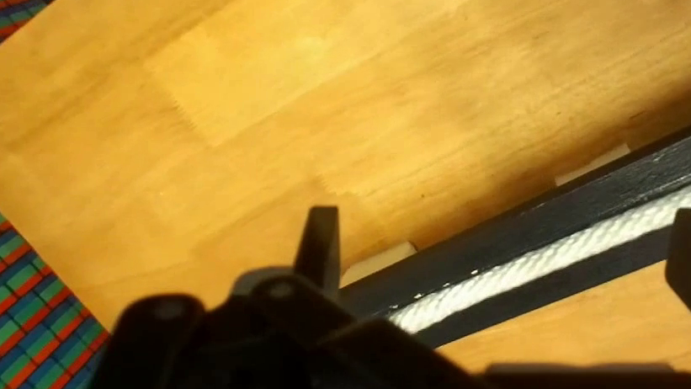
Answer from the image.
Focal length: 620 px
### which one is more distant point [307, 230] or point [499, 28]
point [499, 28]

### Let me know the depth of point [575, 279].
0.375 m

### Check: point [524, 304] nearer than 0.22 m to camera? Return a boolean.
false

